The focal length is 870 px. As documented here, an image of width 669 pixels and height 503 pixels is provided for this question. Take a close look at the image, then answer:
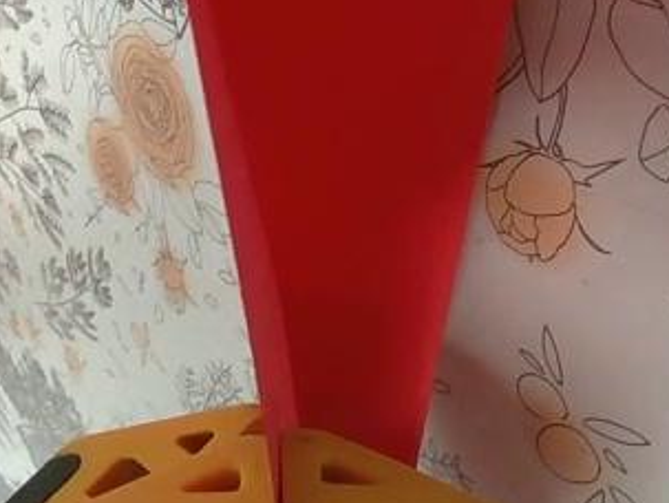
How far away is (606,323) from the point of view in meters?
0.131

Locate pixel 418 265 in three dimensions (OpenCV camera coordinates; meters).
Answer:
(0.013, 0.002, 0.135)

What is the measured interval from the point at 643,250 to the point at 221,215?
4.51 inches

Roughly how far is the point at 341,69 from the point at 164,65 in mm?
93

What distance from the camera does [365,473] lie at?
85mm

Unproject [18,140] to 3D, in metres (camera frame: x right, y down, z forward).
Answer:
(-0.116, -0.041, 0.311)

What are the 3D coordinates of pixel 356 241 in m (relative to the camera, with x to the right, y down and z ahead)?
(0.003, -0.002, 0.132)

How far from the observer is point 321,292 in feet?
0.434

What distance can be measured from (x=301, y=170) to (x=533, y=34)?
1.49 inches

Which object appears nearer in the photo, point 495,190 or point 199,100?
point 495,190

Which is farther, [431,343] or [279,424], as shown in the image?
[431,343]

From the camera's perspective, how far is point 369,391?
13.8 centimetres

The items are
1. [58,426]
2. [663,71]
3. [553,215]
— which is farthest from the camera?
[58,426]

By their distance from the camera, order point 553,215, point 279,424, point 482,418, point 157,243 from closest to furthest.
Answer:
1. point 279,424
2. point 553,215
3. point 482,418
4. point 157,243

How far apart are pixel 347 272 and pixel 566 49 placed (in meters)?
0.045

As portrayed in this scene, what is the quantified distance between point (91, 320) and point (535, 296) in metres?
0.223

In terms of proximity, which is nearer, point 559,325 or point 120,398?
point 559,325

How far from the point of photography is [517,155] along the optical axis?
131mm

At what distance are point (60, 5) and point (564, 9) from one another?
0.551 ft

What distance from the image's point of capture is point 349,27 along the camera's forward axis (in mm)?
120

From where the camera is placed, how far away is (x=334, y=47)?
0.121 meters

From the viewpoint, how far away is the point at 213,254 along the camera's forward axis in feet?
0.734

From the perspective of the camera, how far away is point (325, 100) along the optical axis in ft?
0.407
